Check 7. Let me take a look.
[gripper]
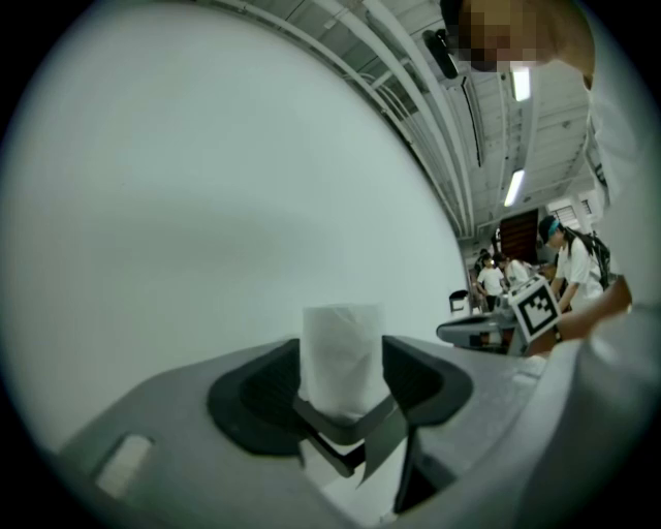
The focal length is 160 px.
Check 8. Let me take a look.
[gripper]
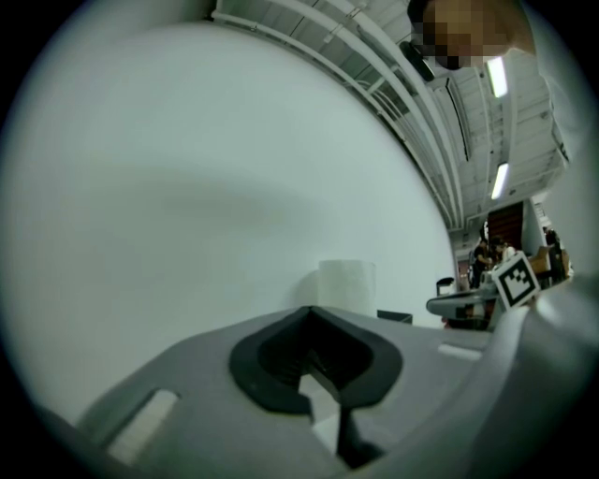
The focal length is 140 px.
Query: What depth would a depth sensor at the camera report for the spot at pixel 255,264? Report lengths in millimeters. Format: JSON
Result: {"estimate_mm": 204}
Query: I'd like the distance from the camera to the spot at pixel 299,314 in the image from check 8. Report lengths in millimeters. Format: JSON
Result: {"estimate_mm": 94}
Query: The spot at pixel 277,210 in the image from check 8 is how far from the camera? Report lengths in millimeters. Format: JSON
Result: {"estimate_mm": 241}
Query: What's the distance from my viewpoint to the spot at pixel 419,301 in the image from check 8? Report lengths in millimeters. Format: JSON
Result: {"estimate_mm": 574}
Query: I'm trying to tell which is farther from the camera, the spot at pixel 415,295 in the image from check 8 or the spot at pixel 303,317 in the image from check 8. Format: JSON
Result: {"estimate": "spot at pixel 415,295 in the image from check 8"}
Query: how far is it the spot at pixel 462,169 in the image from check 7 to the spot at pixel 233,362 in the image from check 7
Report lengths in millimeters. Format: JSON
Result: {"estimate_mm": 2701}
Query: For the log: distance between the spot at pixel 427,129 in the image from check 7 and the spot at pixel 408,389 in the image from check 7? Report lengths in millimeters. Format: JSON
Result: {"estimate_mm": 1946}
